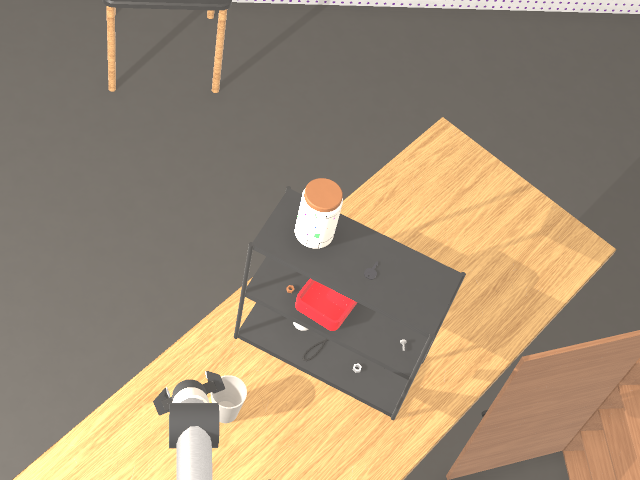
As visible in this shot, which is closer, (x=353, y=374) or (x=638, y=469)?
(x=353, y=374)

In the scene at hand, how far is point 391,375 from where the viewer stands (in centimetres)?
272.3

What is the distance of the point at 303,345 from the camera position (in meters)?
2.73

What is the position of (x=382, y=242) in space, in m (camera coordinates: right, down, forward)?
(0.138, 0.006, 2.441)

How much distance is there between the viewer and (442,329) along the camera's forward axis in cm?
283.7

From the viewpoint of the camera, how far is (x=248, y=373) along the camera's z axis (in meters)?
2.69

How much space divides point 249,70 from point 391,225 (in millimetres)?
1439

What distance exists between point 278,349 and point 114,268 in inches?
43.78

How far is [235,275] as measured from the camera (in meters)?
3.70

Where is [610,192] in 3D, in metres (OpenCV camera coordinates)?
(1.090, -0.178, 4.136)

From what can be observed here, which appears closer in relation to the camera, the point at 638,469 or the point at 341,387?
the point at 341,387

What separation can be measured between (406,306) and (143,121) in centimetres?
193.0

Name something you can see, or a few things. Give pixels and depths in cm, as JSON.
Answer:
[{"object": "jar", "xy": [318, 213], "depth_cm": 229.3}]

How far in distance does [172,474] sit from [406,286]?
2.283ft

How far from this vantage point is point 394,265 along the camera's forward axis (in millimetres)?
2412

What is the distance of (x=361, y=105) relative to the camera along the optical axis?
419.7 cm

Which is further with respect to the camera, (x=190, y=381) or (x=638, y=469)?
(x=638, y=469)

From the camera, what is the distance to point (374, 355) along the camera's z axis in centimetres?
251.4
